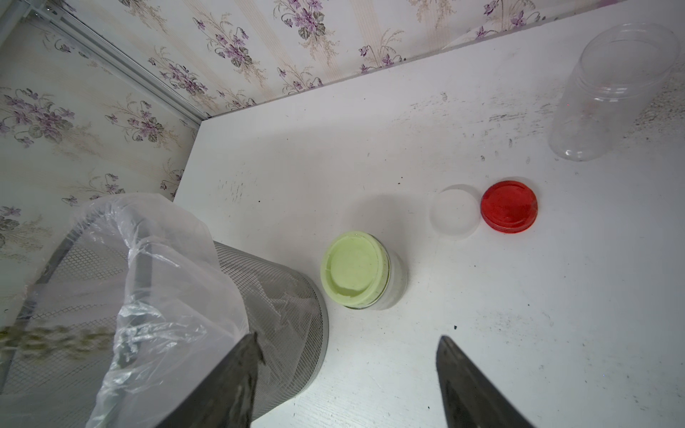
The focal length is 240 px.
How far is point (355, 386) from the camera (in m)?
0.333
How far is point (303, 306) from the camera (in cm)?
34.2
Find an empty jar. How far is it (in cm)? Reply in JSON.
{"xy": [615, 85], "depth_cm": 21.1}
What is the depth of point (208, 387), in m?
0.071
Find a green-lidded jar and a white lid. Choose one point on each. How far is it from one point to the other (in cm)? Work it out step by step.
Green-lidded jar: pixel (355, 268), depth ≈ 27.7 cm
White lid: pixel (453, 212), depth ≈ 34.2 cm
Offset in the image plane ≈ 15.5 cm
Depth offset = 34.2 - 27.7 = 6.5 cm
Straight-line distance = sqrt(offset in the image plane^2 + depth offset^2) = sqrt(15.5^2 + 6.5^2) = 16.8 cm
